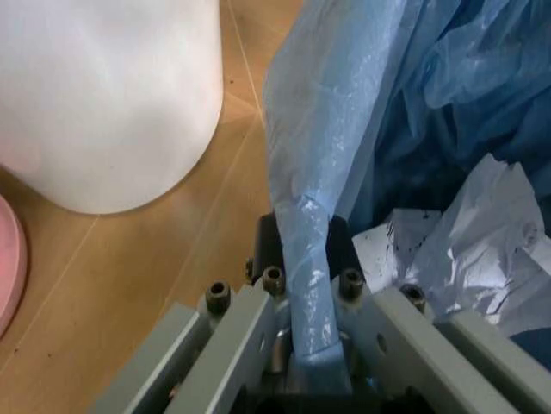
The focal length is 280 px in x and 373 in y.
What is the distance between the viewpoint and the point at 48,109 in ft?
0.78

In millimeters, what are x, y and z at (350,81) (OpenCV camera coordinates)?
(29, -35, 102)

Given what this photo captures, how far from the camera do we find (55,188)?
1.109 feet

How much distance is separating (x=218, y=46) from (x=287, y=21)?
0.742 feet

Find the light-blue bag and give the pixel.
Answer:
(310, 260)

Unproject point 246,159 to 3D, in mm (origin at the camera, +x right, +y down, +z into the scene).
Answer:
(-42, -57, 444)

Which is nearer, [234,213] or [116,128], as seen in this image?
[116,128]

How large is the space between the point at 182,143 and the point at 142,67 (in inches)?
4.82

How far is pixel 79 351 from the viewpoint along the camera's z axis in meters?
0.34

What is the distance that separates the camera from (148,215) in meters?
0.40

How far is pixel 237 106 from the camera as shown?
1.542 ft

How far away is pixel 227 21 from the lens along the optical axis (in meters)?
0.52

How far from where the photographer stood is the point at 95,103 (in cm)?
24.8

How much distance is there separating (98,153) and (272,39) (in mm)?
350

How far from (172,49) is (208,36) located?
66 mm

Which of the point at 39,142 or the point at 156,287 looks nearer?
the point at 39,142

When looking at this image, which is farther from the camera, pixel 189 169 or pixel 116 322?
pixel 189 169

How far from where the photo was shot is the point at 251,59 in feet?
1.65
